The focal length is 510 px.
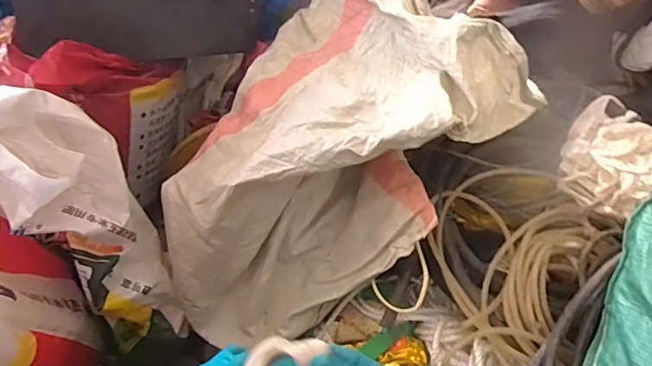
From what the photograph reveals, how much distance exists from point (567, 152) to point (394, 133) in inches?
14.25

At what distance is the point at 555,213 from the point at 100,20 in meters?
0.815

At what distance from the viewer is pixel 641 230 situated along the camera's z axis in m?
0.673

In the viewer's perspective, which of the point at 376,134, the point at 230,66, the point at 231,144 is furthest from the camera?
the point at 230,66

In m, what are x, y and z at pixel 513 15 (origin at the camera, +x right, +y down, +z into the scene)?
(0.346, -0.312, 0.963)

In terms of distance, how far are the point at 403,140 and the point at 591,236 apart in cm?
33.6

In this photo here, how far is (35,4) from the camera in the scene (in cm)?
76.5

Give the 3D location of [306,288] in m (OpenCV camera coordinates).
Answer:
(-0.035, 0.175, 0.866)

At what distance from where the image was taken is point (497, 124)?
81.5 centimetres

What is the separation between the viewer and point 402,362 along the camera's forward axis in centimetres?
78.9

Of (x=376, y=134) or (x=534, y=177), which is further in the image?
(x=534, y=177)

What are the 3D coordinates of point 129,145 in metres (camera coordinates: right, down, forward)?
(-0.360, -0.069, 0.920)

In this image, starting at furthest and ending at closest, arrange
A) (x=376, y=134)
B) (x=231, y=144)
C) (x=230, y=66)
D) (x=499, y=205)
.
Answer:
(x=230, y=66) > (x=499, y=205) > (x=231, y=144) > (x=376, y=134)

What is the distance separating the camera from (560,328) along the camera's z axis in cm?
72.5

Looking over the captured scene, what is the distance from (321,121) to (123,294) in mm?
426

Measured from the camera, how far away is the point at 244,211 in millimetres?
794

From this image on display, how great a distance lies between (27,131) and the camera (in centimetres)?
65.7

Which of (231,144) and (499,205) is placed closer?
(231,144)

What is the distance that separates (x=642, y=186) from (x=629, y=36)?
384 millimetres

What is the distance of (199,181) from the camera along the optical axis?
78.3 cm

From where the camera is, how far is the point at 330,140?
28.60 inches

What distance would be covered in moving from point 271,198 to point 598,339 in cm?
47.9
